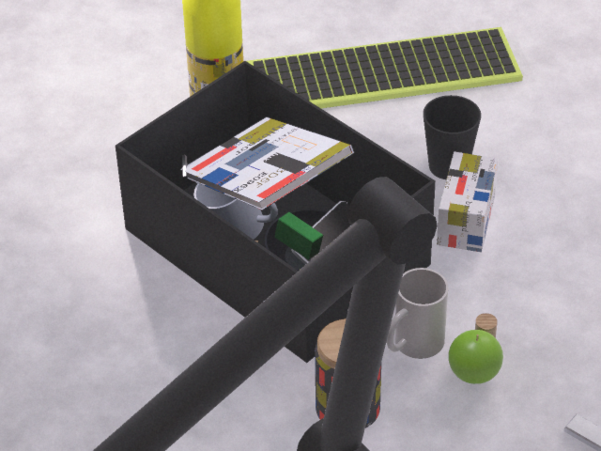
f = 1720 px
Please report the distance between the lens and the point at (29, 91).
around 2.80 meters
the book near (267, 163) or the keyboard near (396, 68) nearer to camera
the book
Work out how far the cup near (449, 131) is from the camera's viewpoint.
around 2.66 meters
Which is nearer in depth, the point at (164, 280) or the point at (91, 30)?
the point at (164, 280)
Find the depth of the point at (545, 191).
around 2.62 meters
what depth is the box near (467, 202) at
around 2.50 meters
